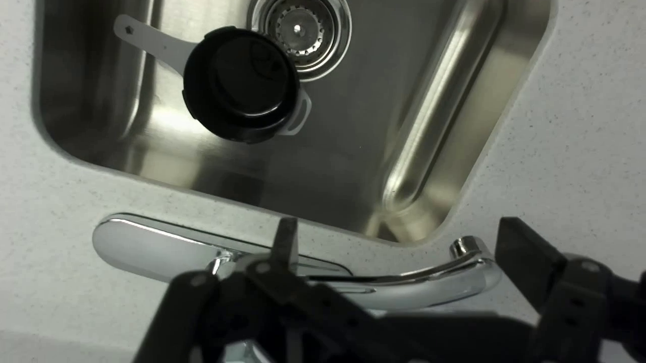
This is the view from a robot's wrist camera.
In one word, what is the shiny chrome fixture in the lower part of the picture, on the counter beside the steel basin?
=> Faucet
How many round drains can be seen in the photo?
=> Just one
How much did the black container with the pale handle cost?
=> The photo doesn't show what the black container cost.
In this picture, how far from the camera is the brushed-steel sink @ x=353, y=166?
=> about 50.0 centimeters
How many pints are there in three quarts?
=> Six pints
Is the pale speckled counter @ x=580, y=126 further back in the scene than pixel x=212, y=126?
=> no
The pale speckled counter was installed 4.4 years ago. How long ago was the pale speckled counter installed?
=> The pale speckled counter was installed 4.4 years ago.
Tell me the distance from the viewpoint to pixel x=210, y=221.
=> about 35.1 centimeters
